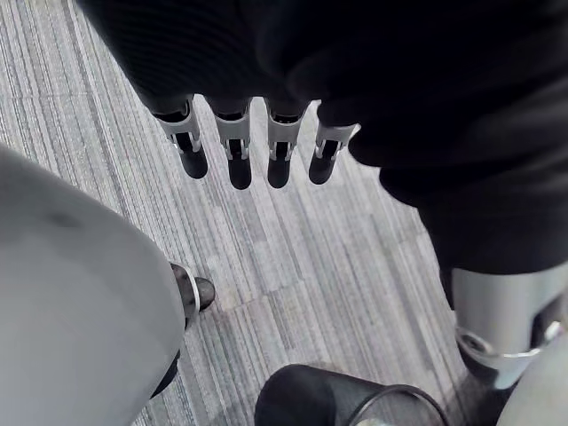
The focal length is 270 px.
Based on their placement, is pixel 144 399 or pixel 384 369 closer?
pixel 144 399

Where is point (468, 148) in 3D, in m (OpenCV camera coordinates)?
(0.026, -0.011, 0.040)

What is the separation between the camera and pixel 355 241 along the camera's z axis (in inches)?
26.54

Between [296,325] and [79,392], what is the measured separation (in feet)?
1.63

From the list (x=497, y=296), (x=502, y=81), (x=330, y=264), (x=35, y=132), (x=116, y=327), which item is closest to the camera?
(x=502, y=81)

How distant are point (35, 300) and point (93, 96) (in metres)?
0.52

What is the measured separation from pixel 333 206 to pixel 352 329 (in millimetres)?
294

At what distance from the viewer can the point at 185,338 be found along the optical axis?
1.522ft

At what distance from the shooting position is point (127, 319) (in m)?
0.12

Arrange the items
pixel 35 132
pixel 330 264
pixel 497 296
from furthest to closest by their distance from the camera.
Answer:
pixel 330 264 > pixel 35 132 > pixel 497 296

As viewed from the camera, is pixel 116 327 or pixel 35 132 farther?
pixel 35 132

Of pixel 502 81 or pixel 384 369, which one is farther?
pixel 384 369

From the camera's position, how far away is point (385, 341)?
65.5cm

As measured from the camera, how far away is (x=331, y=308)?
1.987ft

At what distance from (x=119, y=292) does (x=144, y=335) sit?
0.95 inches

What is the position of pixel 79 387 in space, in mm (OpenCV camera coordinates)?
(-77, 61, 97)

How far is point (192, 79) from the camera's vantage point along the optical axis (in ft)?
0.20

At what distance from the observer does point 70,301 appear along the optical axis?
102mm

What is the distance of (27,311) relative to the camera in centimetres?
9.1

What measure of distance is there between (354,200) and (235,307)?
396 millimetres

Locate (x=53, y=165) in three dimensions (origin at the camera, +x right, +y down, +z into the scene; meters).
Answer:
(-0.383, -0.089, 0.431)

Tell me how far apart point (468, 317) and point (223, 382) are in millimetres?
505

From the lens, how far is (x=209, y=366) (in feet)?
1.55
